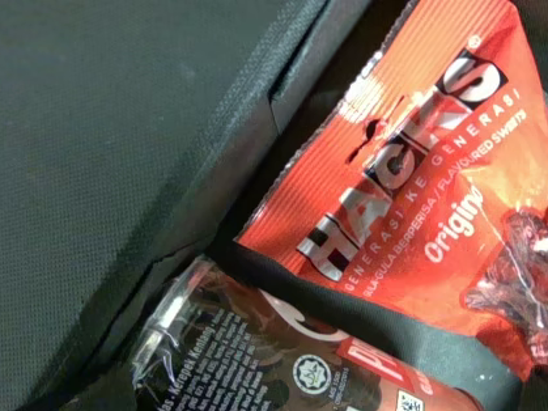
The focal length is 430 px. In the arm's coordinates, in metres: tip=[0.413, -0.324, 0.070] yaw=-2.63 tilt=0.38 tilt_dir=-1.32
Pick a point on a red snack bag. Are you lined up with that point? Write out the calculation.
Red snack bag: pixel (432, 220)
Spot straight below the gripper: (313, 361)
Offset right in the image ≈ 0.036 m
Offset up in the image ≈ 0.035 m
Image right, in the arm's axes = (cos(yaw), sin(yaw)) = (cos(-2.63), sin(-2.63)) = (-0.872, -0.490)
Image up, in the arm's axes = (-sin(yaw), cos(yaw)) = (0.490, -0.872)
Move = offset right × image right + offset up × image up = 0.036 × (-0.872, -0.490) + 0.035 × (0.490, -0.872) = (-0.014, -0.048) m
Target = tip + move = (0.413, -0.324) + (-0.014, -0.048) = (0.399, -0.372) m
Length of the move = √((-0.014)² + (-0.048)²) = 0.050 m
Lined up (within 0.02 m)? 0.050 ≥ 0.02, so no
